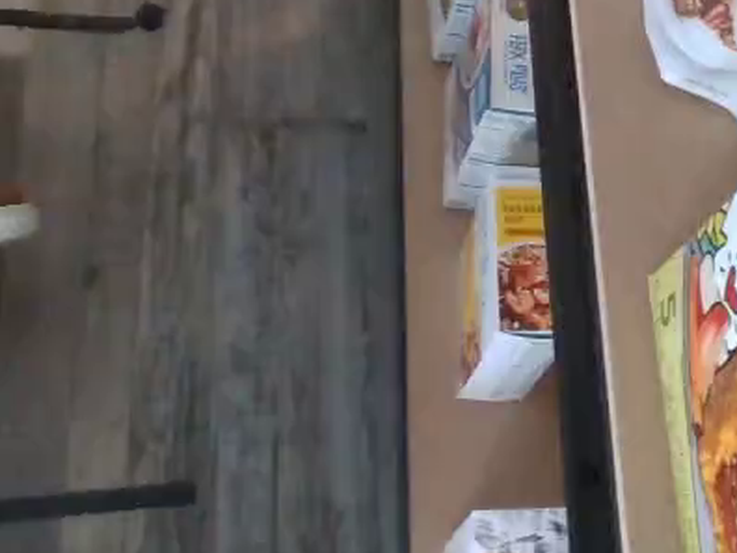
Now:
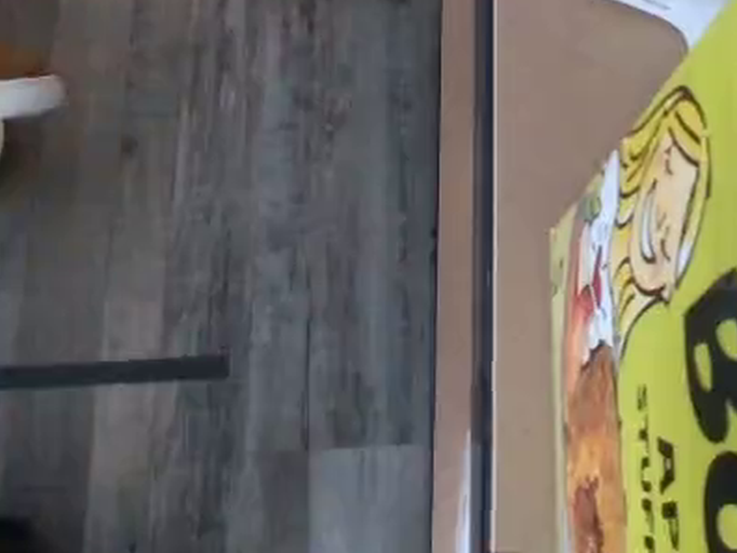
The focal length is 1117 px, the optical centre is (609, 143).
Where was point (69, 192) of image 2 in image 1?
[31, 324]
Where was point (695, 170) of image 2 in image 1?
out of view
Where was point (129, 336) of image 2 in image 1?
[95, 465]
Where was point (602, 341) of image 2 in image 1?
out of view
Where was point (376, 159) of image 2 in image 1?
[338, 280]
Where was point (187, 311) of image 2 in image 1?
[152, 439]
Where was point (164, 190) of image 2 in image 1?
[128, 319]
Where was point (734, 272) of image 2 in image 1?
out of view
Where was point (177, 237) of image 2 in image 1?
[141, 365]
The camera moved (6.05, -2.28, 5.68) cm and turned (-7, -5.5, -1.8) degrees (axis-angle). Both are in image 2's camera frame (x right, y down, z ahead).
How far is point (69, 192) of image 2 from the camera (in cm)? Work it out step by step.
Same point in image 1: (31, 324)
Lens distortion: small
With the camera's turn undone = (31, 324) rotated by (7, 5.5, 1.8) degrees = (163, 166)
Shift in x = 163 - 69 = 94 px
Pixels from centre = 163 - 609 = -446 px
Depth = (focal length × move right - pixels from centre × move ahead) / shift = (1117 × 6.05 - (-446) × 5.68) / 94 = (6757.85 - (-2533.28)) / 94 = 9291.13 / 94 = 98.8 cm
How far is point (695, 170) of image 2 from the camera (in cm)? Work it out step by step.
Same point in image 1: out of view, so can't triangulate
Estimated depth ≈ 16.9 cm
